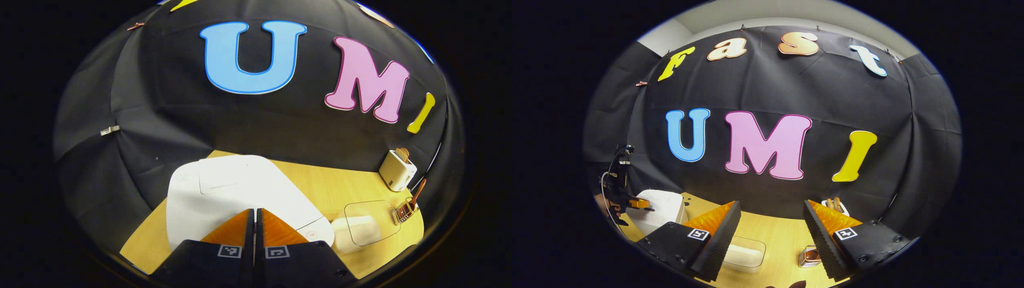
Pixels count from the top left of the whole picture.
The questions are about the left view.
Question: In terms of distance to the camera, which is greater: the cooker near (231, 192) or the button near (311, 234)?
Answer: The cooker is further.

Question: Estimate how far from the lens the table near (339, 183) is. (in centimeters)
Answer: It's 50.2cm away.

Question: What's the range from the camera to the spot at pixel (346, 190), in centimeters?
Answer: Its depth is about 46.4cm.

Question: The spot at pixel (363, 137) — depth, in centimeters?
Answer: That's 43.9cm.

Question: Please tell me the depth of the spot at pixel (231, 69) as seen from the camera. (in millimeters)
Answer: Roughly 359mm.

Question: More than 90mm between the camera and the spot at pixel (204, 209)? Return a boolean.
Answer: true

